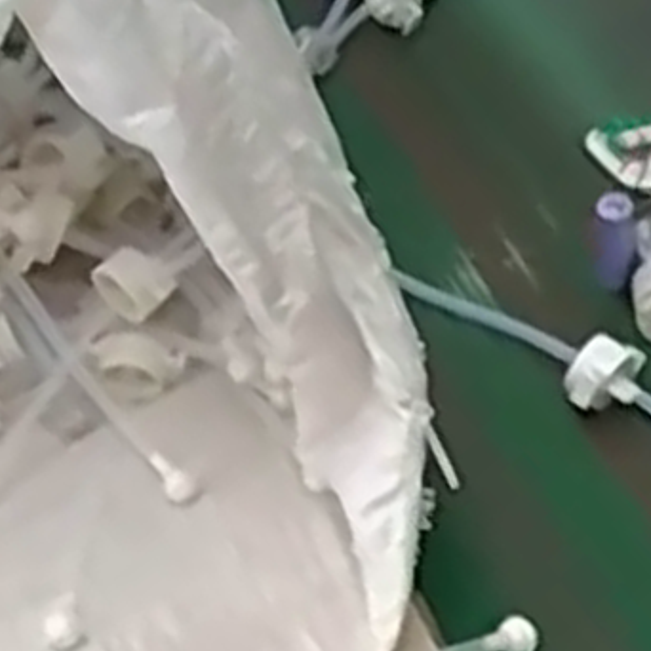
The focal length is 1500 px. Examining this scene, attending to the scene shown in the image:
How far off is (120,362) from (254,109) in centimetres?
16.7

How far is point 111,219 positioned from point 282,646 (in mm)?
229

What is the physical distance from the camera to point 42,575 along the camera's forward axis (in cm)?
53.5

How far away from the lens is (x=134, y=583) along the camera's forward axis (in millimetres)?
541

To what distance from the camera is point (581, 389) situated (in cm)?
61.9

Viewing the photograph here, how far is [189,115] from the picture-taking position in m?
0.440

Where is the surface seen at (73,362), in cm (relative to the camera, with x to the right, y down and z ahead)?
(-9.7, 1.4, 57.5)

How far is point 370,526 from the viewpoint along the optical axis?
0.500 m

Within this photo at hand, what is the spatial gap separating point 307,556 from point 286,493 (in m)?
0.030

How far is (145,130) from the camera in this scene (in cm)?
43.1

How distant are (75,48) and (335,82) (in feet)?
1.349

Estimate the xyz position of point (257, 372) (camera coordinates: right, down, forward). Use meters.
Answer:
(-0.027, 0.019, 0.597)

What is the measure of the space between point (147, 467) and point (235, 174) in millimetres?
163

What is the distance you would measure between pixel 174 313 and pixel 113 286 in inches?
1.82

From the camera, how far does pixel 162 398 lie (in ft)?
1.992

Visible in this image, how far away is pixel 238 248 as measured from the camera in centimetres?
46.1

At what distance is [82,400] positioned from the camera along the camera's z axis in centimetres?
58.6

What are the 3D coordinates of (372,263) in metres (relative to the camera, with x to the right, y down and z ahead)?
(0.015, -0.020, 0.498)
